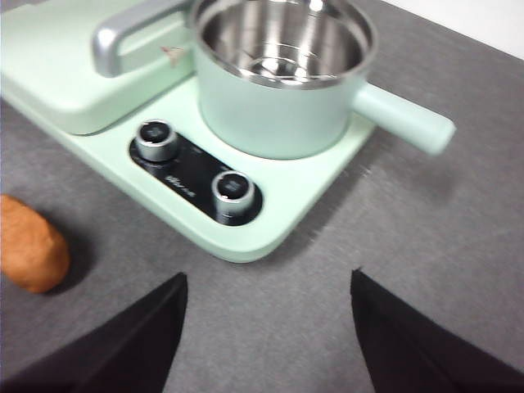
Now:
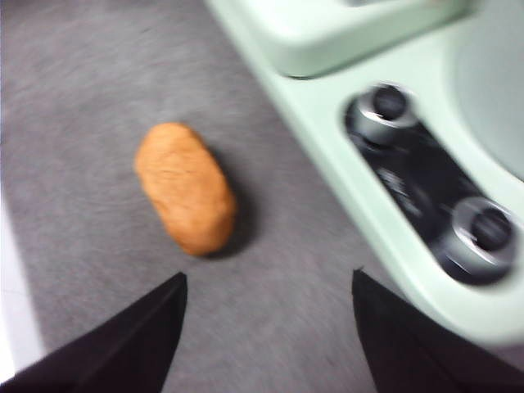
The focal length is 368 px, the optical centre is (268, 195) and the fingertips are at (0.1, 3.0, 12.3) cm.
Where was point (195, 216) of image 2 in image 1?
[28, 255]
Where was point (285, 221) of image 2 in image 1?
[115, 243]
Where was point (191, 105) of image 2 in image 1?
[14, 182]
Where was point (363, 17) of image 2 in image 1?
[125, 81]
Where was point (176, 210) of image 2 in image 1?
[10, 256]
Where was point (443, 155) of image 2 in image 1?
[207, 156]
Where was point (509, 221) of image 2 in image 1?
[243, 178]
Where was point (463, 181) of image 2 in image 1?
[221, 166]
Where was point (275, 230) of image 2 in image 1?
[108, 252]
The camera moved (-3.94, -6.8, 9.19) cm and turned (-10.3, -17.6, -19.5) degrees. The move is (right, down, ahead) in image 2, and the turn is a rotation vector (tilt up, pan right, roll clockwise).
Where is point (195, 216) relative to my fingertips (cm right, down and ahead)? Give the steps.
In image 1: (28, 255)
Lens distortion: small
With the camera's turn undone = (28, 255) rotated by (10.3, 17.6, 19.5) degrees = (169, 131)
Disparity in y = 131 - 216 = -85 px
Pixels from centre = 131 - 195 = -64 px
Depth = (focal length * move down - pixels from centre * move ahead) / disparity = (368 * (-6.8) - (-64) * 9.19) / (-85) = (-2502.4 - (-588.16)) / (-85) = -1914.24 / (-85) = 22.5 cm
Right of the camera = (x - centre x) * depth / focal length = (195 - 268) * 22.5 / 368 = -4.5 cm
Down from the camera = (y - centre y) * depth / focal length = (216 - 195) * 22.5 / 368 = 1.3 cm
From the fingertips = (right, down, depth) - fingertips = (-4.5, 1.3, 22.5) - (0.1, 3.0, 12.3) = (-4.6, -1.7, 10.2) cm
Between the fingers? no
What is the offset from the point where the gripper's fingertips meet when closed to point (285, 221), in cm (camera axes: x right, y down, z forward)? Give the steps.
In image 1: (115, 243)
Lens distortion: small
With the camera's turn undone = (115, 243) rotated by (10.3, 17.6, 19.5) degrees = (238, 145)
Disparity in y = 145 - 221 = -76 px
Pixels from centre = 145 - 195 = -50 px
Depth = (focal length * move down - pixels from centre * move ahead) / disparity = (368 * (-6.8) - (-50) * 9.19) / (-76) = (-2502.4 - (-459.5)) / (-76) = -2042.9 / (-76) = 26.9 cm
Right of the camera = (x - centre x) * depth / focal length = (285 - 268) * 26.9 / 368 = 1.2 cm
Down from the camera = (y - centre y) * depth / focal length = (221 - 195) * 26.9 / 368 = 1.9 cm
From the fingertips = (right, down, depth) - fingertips = (1.2, 1.9, 26.9) - (0.1, 3.0, 12.3) = (1.1, -1.1, 14.6) cm
Between the fingers? no
